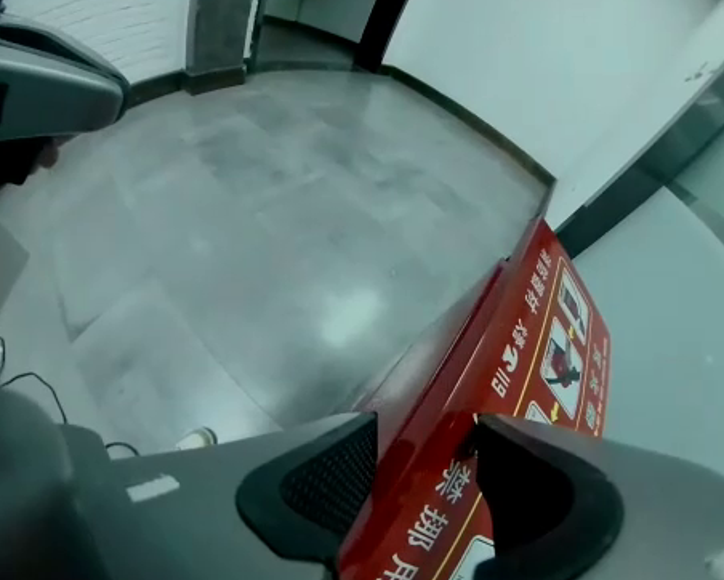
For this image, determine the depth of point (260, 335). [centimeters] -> 71.3 centimeters
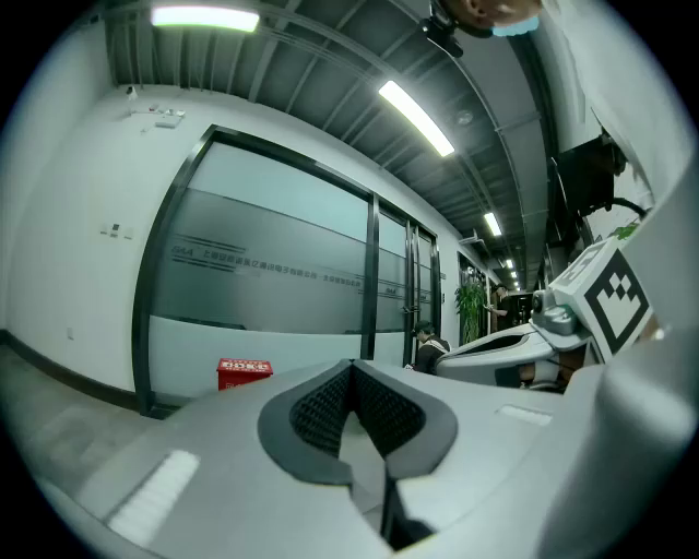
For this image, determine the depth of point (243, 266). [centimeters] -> 120.4 centimeters
